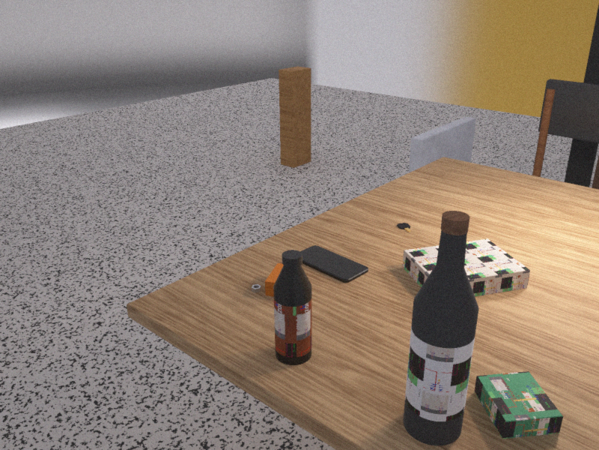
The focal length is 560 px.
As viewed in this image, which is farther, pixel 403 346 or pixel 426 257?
pixel 426 257

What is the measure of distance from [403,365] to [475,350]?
126 millimetres

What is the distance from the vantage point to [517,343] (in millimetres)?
913

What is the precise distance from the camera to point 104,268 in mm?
2486

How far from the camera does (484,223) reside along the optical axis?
1353 millimetres

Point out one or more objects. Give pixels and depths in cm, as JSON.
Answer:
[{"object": "bottle", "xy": [293, 311], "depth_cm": 82.5}, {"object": "phone", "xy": [332, 264], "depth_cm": 114.8}, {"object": "box", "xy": [517, 405], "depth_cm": 73.9}]

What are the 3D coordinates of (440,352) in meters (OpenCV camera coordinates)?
(0.165, 0.149, 0.658)

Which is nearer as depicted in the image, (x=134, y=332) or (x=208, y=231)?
(x=134, y=332)

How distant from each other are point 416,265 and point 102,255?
1.900 meters

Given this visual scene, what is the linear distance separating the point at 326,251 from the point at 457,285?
1.887 feet

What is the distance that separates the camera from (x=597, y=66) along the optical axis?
2151mm

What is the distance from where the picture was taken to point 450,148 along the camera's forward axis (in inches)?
106.47

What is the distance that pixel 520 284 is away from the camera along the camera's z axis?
106.2 cm

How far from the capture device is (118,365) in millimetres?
1867

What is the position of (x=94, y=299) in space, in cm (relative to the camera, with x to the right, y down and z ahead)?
(-81.9, 29.8, 224.9)

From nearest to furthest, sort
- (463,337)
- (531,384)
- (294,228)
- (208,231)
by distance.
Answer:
(463,337) < (531,384) < (294,228) < (208,231)

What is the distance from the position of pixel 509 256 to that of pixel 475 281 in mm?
124

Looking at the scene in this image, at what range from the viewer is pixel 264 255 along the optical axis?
47.46 inches
